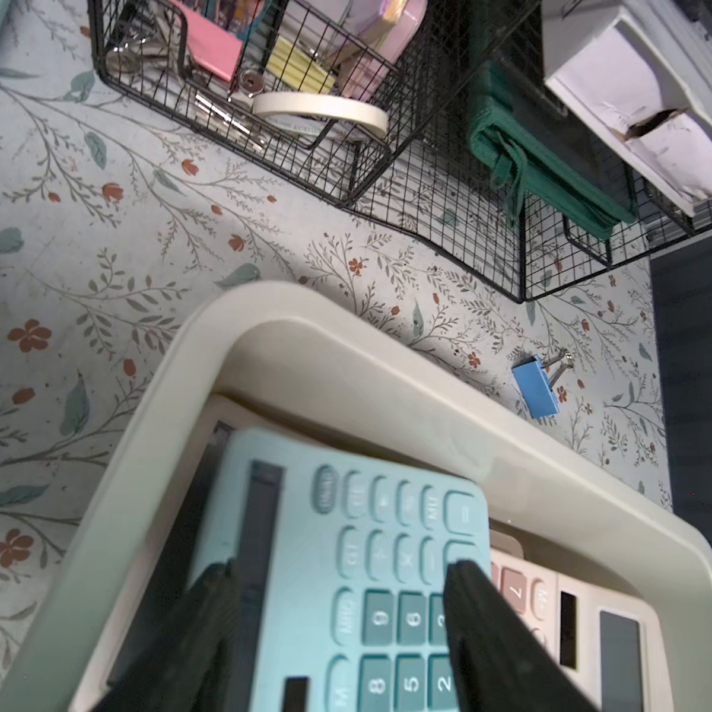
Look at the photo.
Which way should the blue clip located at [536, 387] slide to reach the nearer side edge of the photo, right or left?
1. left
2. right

2

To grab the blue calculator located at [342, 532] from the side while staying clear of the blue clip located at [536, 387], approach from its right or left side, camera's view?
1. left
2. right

1

